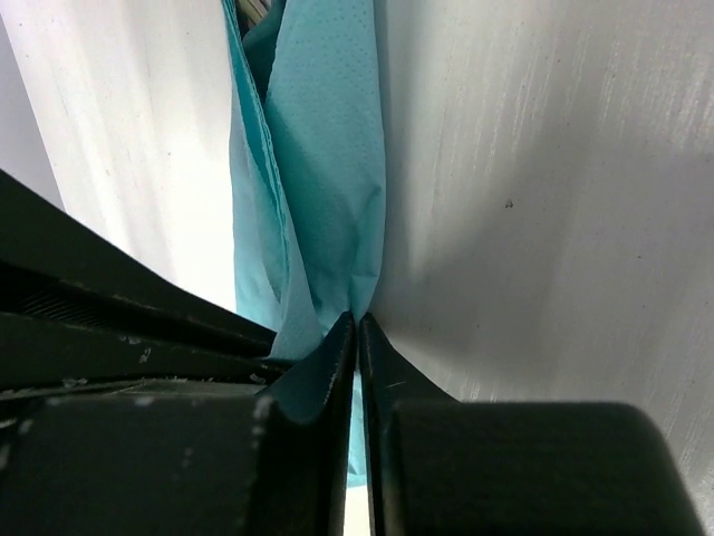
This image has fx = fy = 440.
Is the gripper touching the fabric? Yes, its fingertips are pinching the fabric.
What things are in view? A teal piece of fabric, a pale surface and dark gripper fingers are in view.
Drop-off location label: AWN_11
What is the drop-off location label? AWN_11
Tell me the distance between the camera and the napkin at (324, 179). about 13.3 cm
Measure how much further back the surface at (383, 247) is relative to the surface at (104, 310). about 5.4 cm
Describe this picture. A dark gripper is closed on a folded teal cloth that lies over a pale, lightly streaked surface.
